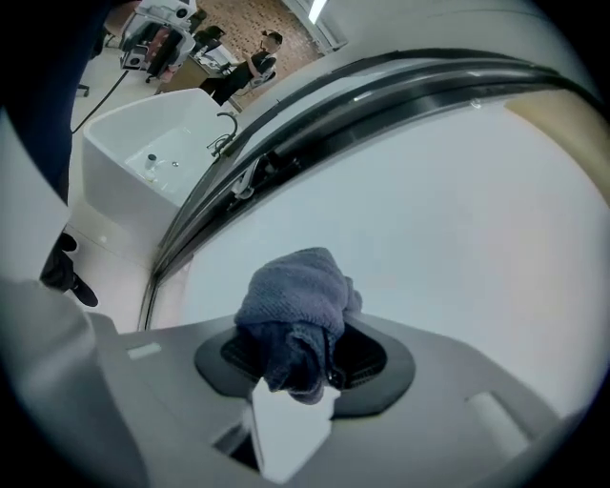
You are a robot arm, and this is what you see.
Input: Where along the depth axis is the spot at pixel [310, 346], counting from the camera?
Output: 2.7 inches
Input: Estimate how far from the lens the spot at pixel [226, 153] is.
Output: 61.7 inches
Input: Need the camera-distance difference: the spot at pixel [272, 160] minus the spot at pixel [344, 327].
Output: 7.3 inches
Input: Is the spot at pixel [198, 306] in front of the spot at pixel [312, 209], as seen from the camera? (yes/no)
Output: no
Input: Give the depth of the spot at pixel [264, 175] relative to the camera.
Output: 10.7 inches
Input: In three-dimensional space, how far apart are the spot at pixel [264, 175] and the spot at pixel [312, 209]?
Output: 6.0 inches
